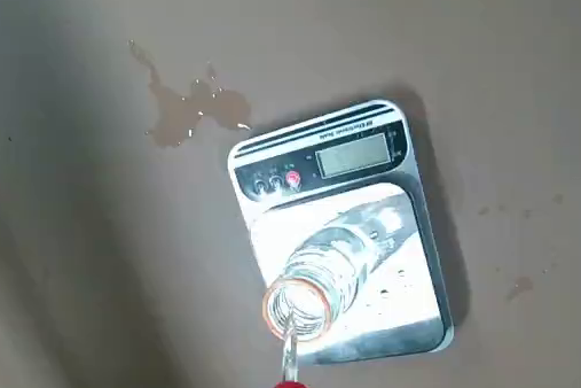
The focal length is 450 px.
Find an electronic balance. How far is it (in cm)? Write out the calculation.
Pixel: (329, 186)
Edges: (311, 120), (370, 357)
Size in the image = sqrt((370 - 311)**2 + (357 - 120)**2) = 244 px
Physical size ~ 19.7 cm
Distance = focal length * physical size / size in the image = 450 * 19.7 / 244 = 36.3 cm
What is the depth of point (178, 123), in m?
0.384
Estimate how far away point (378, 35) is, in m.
0.315
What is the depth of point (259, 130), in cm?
36.5
